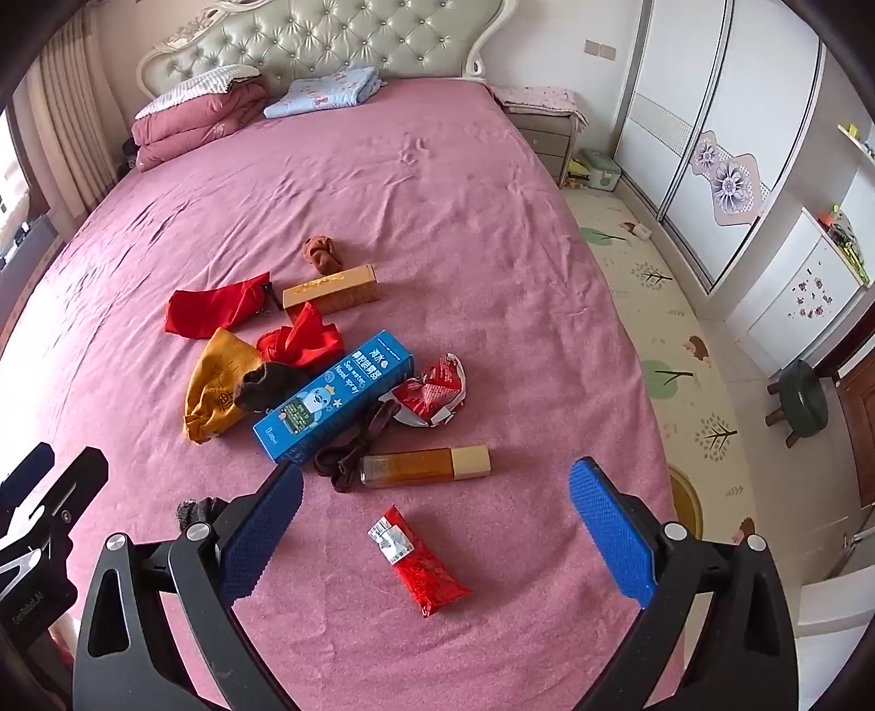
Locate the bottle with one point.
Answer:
[426, 464]
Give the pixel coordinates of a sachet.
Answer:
[418, 564]
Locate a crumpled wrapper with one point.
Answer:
[432, 396]
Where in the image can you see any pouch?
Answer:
[219, 383]
